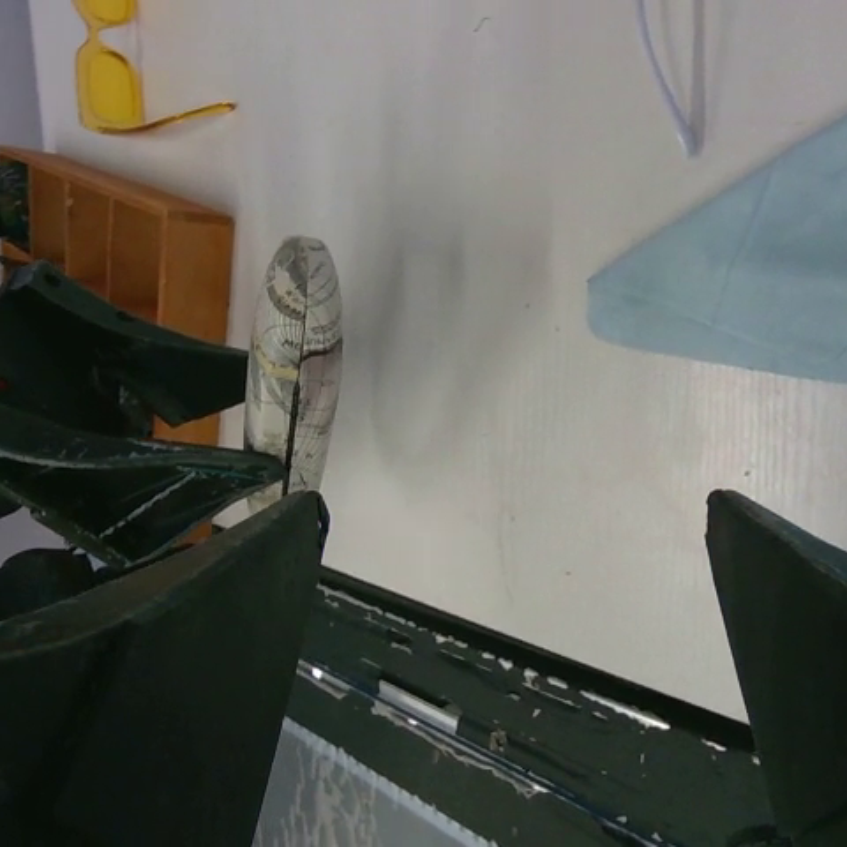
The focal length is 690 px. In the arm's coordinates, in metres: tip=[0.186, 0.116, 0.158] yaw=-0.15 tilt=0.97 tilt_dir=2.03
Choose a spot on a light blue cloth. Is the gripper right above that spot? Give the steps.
Light blue cloth: pixel (814, 272)
Going straight down, the gripper lands at: (766, 427)
Error right in the image ≈ 0.015 m
Error up in the image ≈ 0.057 m
Image right, in the arm's axes = (cos(yaw), sin(yaw)) = (cos(-0.15), sin(-0.15)) = (0.989, -0.149)
Image up, in the arm's axes = (-sin(yaw), cos(yaw)) = (0.149, 0.989)
Move = error right · image right + error up · image up = 0.015 · (0.989, -0.149) + 0.057 · (0.149, 0.989) = (0.023, 0.054) m
Goal = tip + move = (0.186, 0.116) + (0.023, 0.054) = (0.209, 0.170) m
Length of the move = √(0.023² + 0.054²) = 0.059 m
Lined up (within 0.02 m)? 0.059 ≥ 0.02, so no
